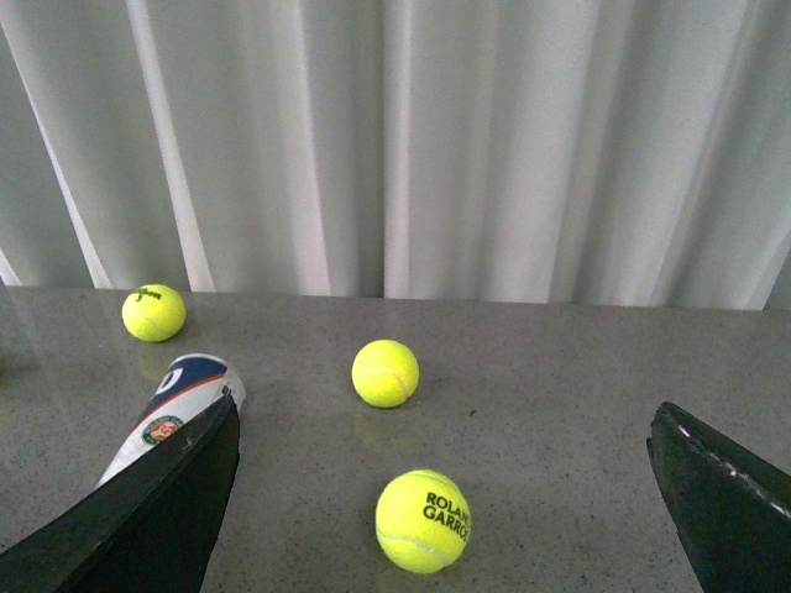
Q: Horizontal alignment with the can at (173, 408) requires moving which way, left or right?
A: Left, no doubt.
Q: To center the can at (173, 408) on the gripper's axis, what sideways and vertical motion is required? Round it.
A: You'd move 19cm left and 20cm down.
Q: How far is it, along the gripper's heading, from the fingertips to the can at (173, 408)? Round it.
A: Around 22cm to go.
